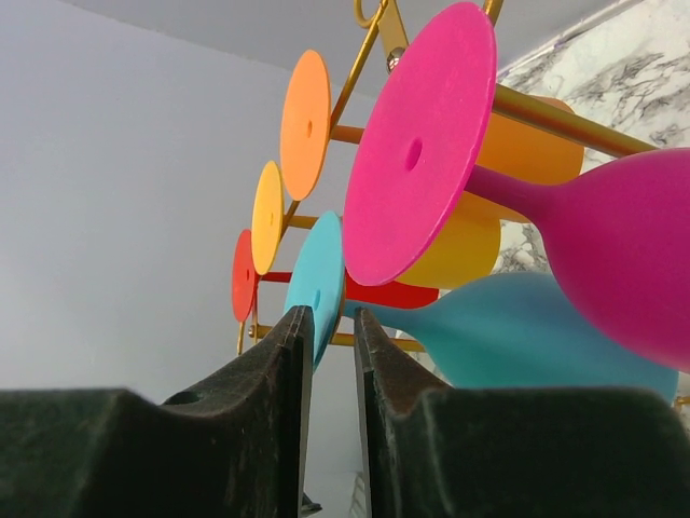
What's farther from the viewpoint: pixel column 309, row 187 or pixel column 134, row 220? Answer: Pixel column 134, row 220.
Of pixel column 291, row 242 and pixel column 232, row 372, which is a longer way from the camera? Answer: Pixel column 291, row 242.
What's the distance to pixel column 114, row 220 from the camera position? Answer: 68.1 centimeters.
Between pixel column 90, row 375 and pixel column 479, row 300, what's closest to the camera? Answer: Pixel column 479, row 300.
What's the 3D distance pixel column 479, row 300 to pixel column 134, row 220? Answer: 66.6 centimeters.
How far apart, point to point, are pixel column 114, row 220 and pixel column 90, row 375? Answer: 25.3 centimeters.
